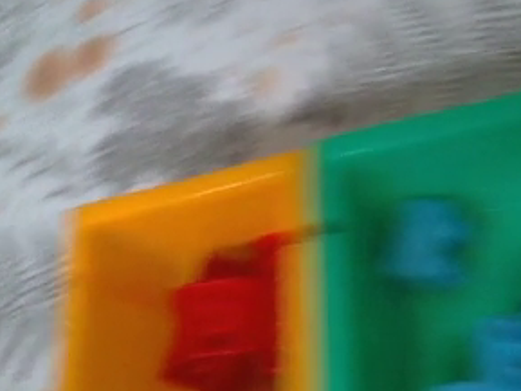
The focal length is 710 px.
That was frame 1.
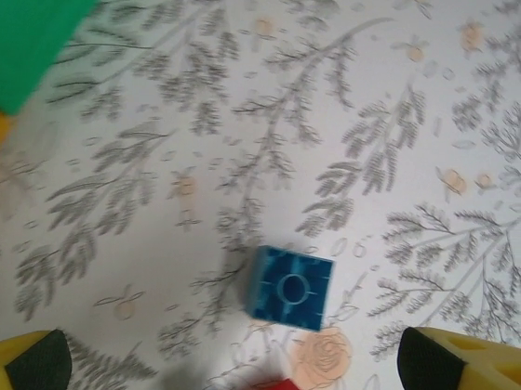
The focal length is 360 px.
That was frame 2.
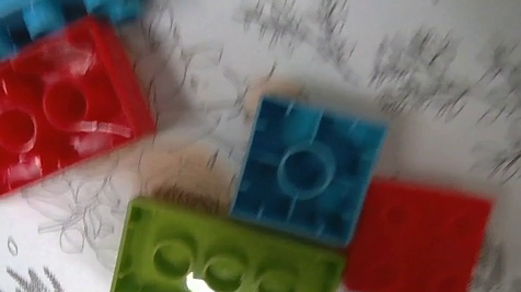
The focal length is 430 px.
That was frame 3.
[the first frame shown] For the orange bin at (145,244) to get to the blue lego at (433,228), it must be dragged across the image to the right.
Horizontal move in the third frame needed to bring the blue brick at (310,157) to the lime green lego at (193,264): left.
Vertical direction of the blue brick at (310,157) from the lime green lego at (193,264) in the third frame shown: up
